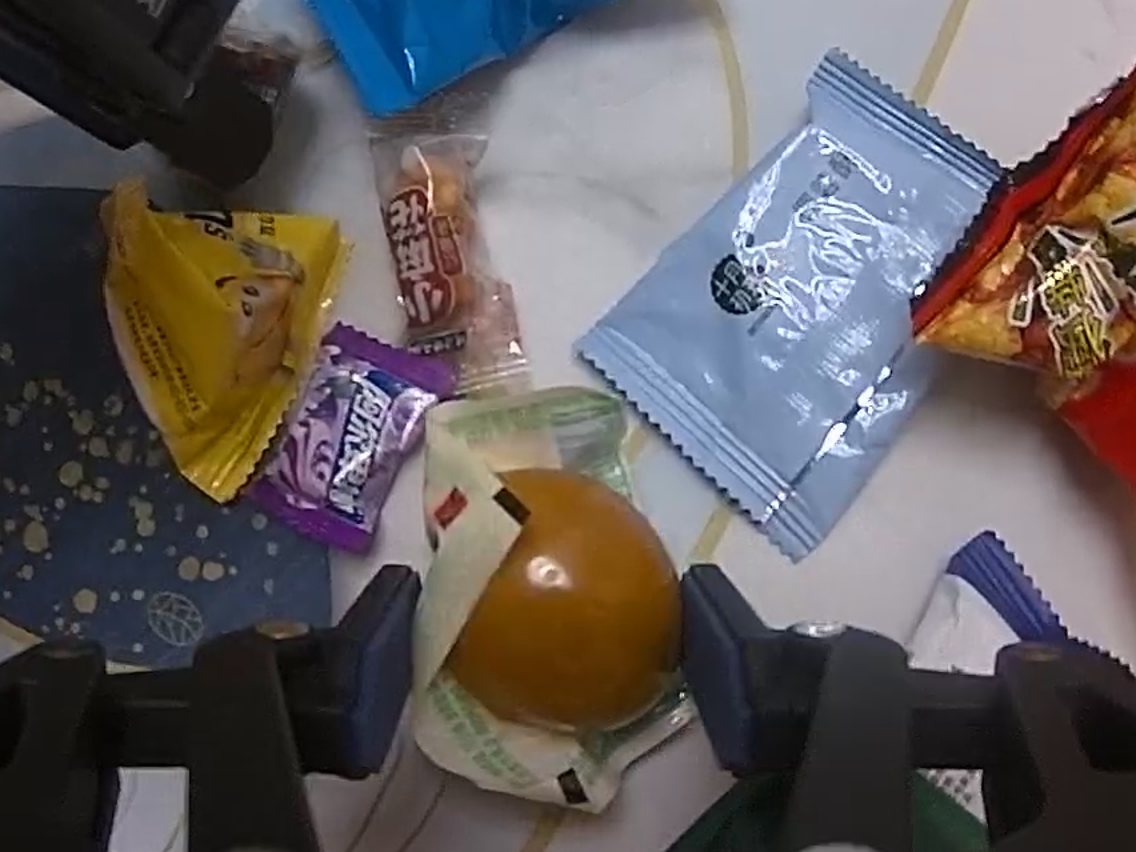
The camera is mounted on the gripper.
Q: If you put the purple candy at [346, 436] next to the pale blue sachet at [795, 303] on a table, which would be longer?
A: The pale blue sachet
Q: From the viewpoint of the camera, is the pale blue sachet at [795, 303] to the right or left of the purple candy at [346, 436]?
A: Right
Q: With the pale blue sachet at [795, 303] as the fixed target, is the purple candy at [346, 436] moved down or up in the image?
A: Up
Q: For the yellow candy bag at [219, 310] to reach the location of the pale blue sachet at [795, 303], what distances along the camera's left/right, up/down and forward/back are needed?
A: 4.2in to the right; 0.1in up; 0.4in forward
Q: To get to the yellow candy bag at [219, 310], must the small red-label snack at [439, 250] move right or left in the picture?
A: Left
Q: To get to the purple candy at [346, 436], does the small red-label snack at [439, 250] need to travel up or down in the frame?
A: Down
